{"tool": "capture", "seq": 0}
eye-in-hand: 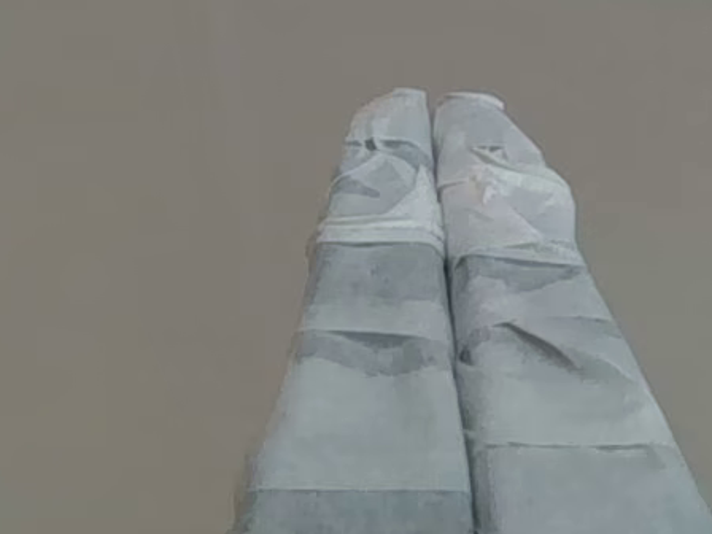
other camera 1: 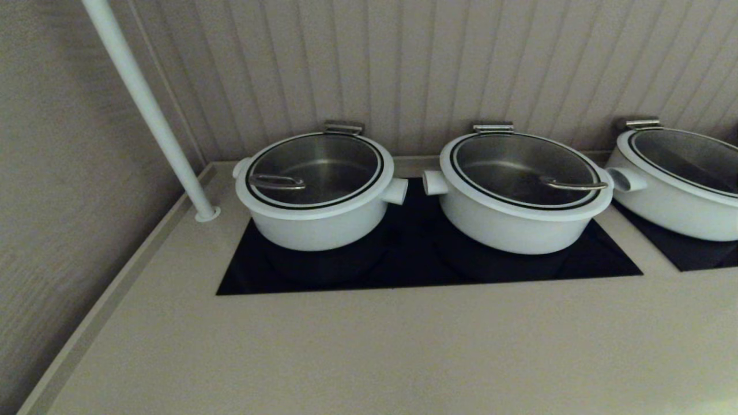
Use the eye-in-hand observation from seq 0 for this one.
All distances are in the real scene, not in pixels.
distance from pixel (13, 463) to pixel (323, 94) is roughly 15 centimetres
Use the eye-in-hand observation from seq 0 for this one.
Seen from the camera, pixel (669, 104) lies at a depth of 33 centimetres.
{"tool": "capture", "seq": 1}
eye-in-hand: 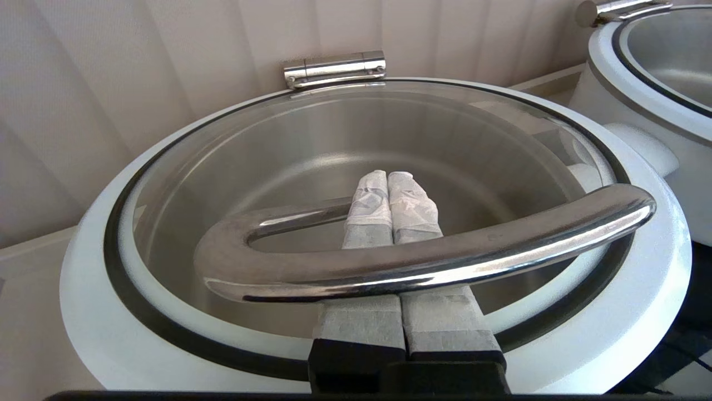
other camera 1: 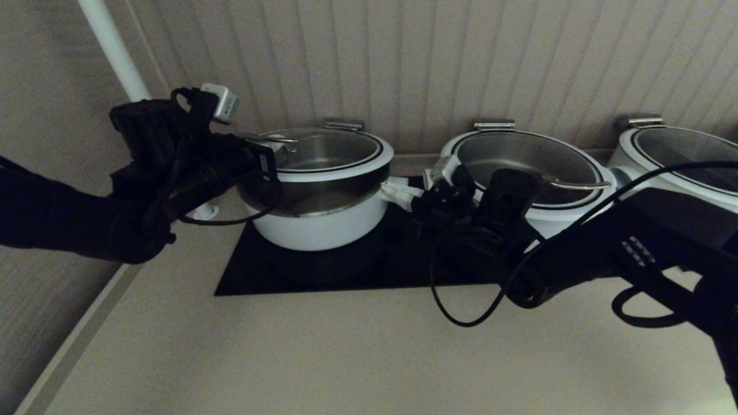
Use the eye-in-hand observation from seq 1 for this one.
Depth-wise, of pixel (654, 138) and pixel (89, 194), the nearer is pixel (654, 138).
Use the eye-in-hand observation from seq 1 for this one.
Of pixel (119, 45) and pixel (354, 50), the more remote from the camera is pixel (354, 50).
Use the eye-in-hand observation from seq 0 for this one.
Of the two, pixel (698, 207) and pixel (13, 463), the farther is pixel (698, 207).
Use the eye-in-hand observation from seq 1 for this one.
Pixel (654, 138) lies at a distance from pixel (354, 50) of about 32 centimetres.
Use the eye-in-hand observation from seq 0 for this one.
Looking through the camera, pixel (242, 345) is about 28 centimetres away.
